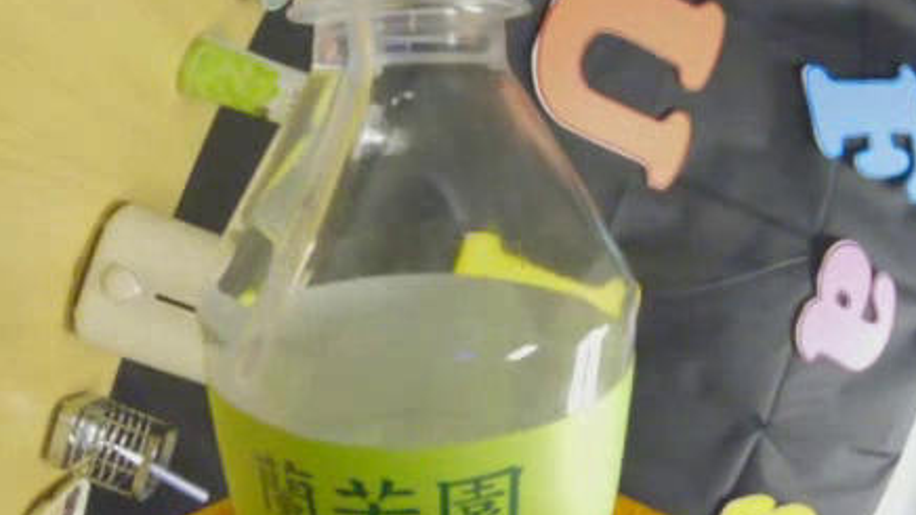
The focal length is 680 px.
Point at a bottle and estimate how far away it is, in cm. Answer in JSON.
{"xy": [414, 314], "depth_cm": 7.9}
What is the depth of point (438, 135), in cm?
8.8
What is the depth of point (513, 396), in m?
0.078
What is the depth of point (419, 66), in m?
0.092
